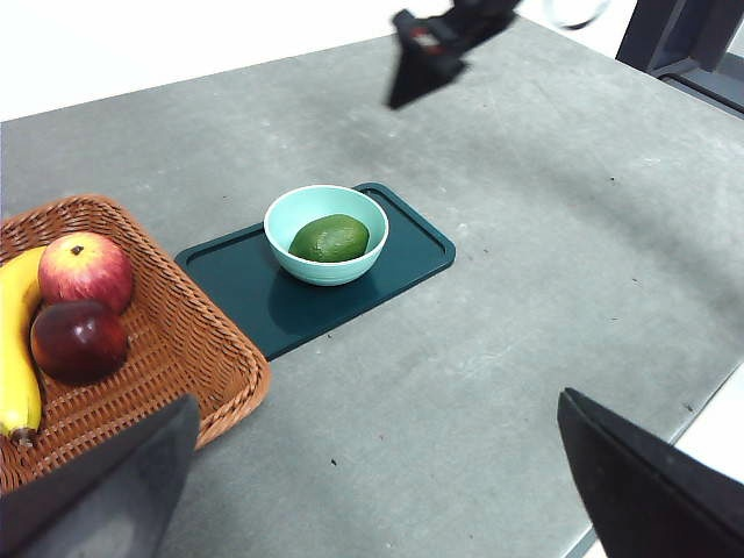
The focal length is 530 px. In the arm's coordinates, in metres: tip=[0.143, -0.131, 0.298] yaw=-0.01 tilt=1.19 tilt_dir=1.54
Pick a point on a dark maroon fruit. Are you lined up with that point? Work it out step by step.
Dark maroon fruit: at (77, 340)
Spot straight below the gripper: below the image
Offset right in the image ≈ -0.209 m
Offset up in the image ≈ 0.183 m
Image right, in the arm's axes = (cos(yaw), sin(yaw)) = (cos(-0.01), sin(-0.01)) = (1.000, -0.010)
Image up, in the arm's axes = (-sin(yaw), cos(yaw)) = (0.010, 1.000)
Move = offset right · image right + offset up · image up = -0.209 · (1.000, -0.010) + 0.183 · (0.010, 1.000) = (-0.207, 0.185) m
Target = tip + move = (0.143, -0.131) + (-0.207, 0.185) = (-0.064, 0.054) m
Distance to move = √((-0.207)² + 0.185²) = 0.278 m
Lined up (within 0.02 m)? 0.278 ≥ 0.02, so no
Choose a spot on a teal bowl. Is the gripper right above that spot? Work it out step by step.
Teal bowl: at (283, 217)
Spot straight below the gripper: below the image
Offset right in the image ≈ -0.087 m
Offset up in the image ≈ 0.361 m
Image right, in the arm's axes = (cos(yaw), sin(yaw)) = (cos(-0.01), sin(-0.01)) = (1.000, -0.010)
Image up, in the arm's axes = (-sin(yaw), cos(yaw)) = (0.010, 1.000)
Move = offset right · image right + offset up · image up = -0.087 · (1.000, -0.010) + 0.361 · (0.010, 1.000) = (-0.083, 0.362) m
Target = tip + move = (0.143, -0.131) + (-0.083, 0.362) = (0.060, 0.231) m
Distance to move = √((-0.083)² + 0.362²) = 0.371 m
Lined up (within 0.02 m)? 0.371 ≥ 0.02, so no
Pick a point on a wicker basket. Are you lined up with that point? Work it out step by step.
Wicker basket: at (185, 350)
Spot straight below the gripper: below the image
Offset right in the image ≈ -0.146 m
Offset up in the image ≈ 0.211 m
Image right, in the arm's axes = (cos(yaw), sin(yaw)) = (cos(-0.01), sin(-0.01)) = (1.000, -0.010)
Image up, in the arm's axes = (-sin(yaw), cos(yaw)) = (0.010, 1.000)
Move = offset right · image right + offset up · image up = -0.146 · (1.000, -0.010) + 0.211 · (0.010, 1.000) = (-0.144, 0.212) m
Target = tip + move = (0.143, -0.131) + (-0.144, 0.212) = (-0.001, 0.081) m
Distance to move = √((-0.144)² + 0.212²) = 0.256 m
Lined up (within 0.02 m)? 0.256 ≥ 0.02, so no
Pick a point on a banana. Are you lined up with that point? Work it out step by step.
Banana: at (15, 350)
Spot straight below the gripper: below the image
Offset right in the image ≈ -0.258 m
Offset up in the image ≈ 0.182 m
Image right, in the arm's axes = (cos(yaw), sin(yaw)) = (cos(-0.01), sin(-0.01)) = (1.000, -0.010)
Image up, in the arm's axes = (-sin(yaw), cos(yaw)) = (0.010, 1.000)
Move = offset right · image right + offset up · image up = -0.258 · (1.000, -0.010) + 0.182 · (0.010, 1.000) = (-0.256, 0.185) m
Target = tip + move = (0.143, -0.131) + (-0.256, 0.185) = (-0.113, 0.054) m
Distance to move = √((-0.256)² + 0.185²) = 0.316 m
Lined up (within 0.02 m)? 0.316 ≥ 0.02, so no
